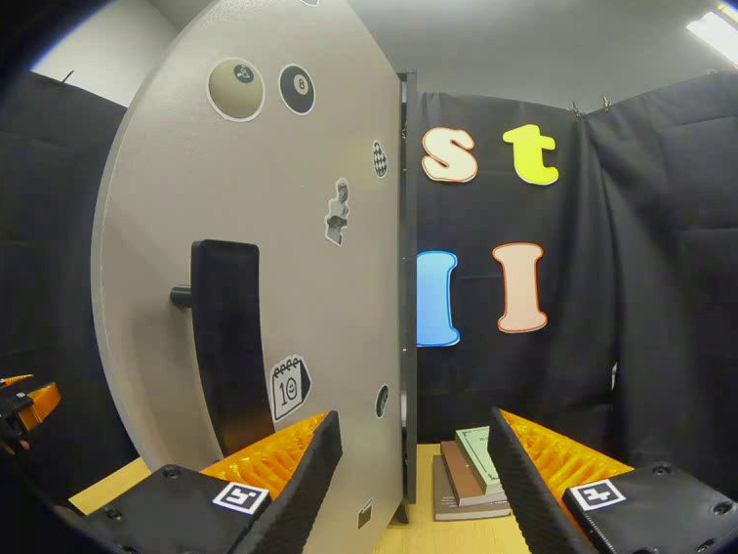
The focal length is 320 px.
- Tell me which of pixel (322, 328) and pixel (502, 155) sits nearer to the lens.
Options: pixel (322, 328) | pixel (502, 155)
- pixel (322, 328)
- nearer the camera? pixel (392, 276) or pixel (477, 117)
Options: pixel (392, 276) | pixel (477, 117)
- pixel (392, 276)
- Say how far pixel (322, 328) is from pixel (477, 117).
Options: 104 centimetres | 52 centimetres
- 104 centimetres
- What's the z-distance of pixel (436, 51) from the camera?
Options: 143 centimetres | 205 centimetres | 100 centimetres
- 100 centimetres
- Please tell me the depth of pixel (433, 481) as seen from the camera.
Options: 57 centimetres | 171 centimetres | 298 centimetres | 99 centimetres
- 57 centimetres
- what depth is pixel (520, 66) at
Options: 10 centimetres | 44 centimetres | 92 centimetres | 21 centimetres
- 92 centimetres
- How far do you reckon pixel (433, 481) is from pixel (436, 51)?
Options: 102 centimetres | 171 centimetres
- 171 centimetres
